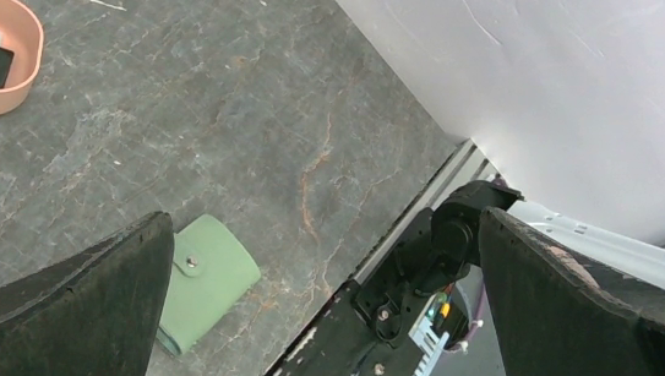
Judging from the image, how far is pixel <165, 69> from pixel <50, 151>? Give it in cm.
A straight line from pixel <165, 69> to pixel <50, 151> would be 15.6 centimetres long.
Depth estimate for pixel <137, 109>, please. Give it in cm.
The photo places pixel <137, 109> at a depth of 50.3 centimetres.
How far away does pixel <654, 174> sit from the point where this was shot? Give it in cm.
Pixel <654, 174> has a depth from the camera of 73.3 centimetres.
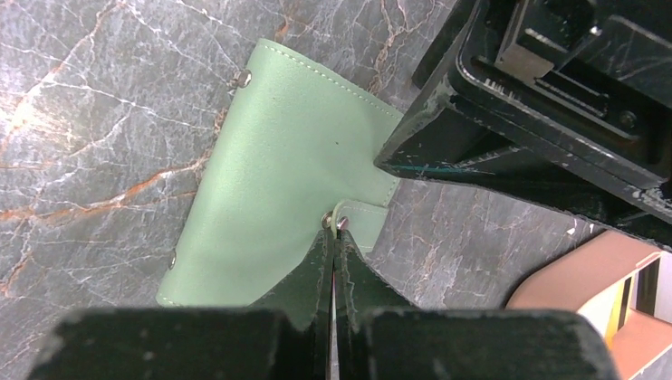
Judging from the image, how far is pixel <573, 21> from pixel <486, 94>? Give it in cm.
A straight line from pixel <573, 21> to pixel <486, 94> would be 1.9 centimetres long.
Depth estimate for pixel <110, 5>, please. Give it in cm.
The photo places pixel <110, 5> at a depth of 12.4 centimetres.
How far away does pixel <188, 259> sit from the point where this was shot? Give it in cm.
Pixel <188, 259> has a depth from the camera of 15.0 centimetres.
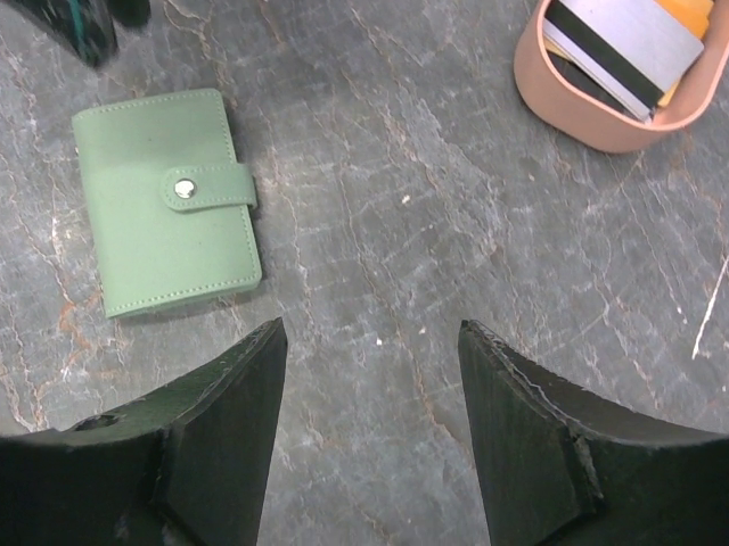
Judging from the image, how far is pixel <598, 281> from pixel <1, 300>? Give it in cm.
A straight line from pixel <598, 281> to pixel <1, 300> would be 31.5 centimetres long.
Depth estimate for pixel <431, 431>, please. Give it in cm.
The photo places pixel <431, 431> at a depth of 25.6 centimetres.
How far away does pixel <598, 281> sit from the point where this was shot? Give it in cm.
Pixel <598, 281> has a depth from the camera of 27.6 centimetres.
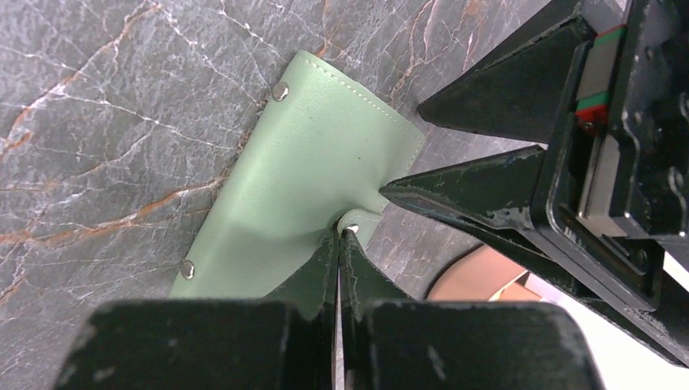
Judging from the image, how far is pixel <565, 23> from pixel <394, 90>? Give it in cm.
A straight line from pixel <565, 23> to pixel <394, 90> would be 6.8 centimetres long.
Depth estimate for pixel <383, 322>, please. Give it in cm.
The photo places pixel <383, 322> at a depth of 3.2 centimetres.
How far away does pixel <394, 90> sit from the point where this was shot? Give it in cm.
Pixel <394, 90> has a depth from the camera of 15.9 centimetres.
